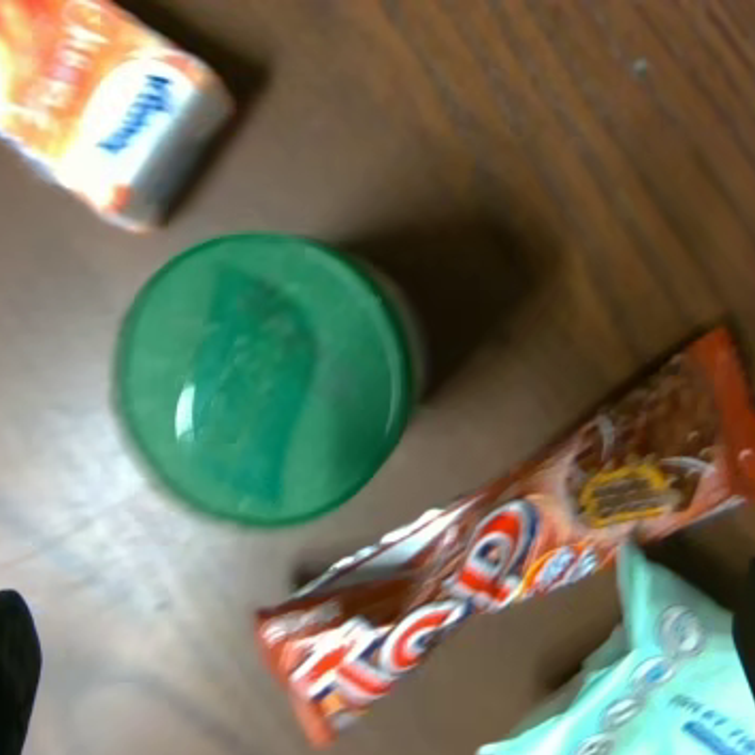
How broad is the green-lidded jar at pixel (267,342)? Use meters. 0.064 m.
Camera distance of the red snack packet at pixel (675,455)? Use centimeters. 20.4 cm.
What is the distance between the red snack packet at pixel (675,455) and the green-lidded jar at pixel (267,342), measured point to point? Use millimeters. 130 mm.
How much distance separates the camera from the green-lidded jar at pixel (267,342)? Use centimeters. 14.3 cm.
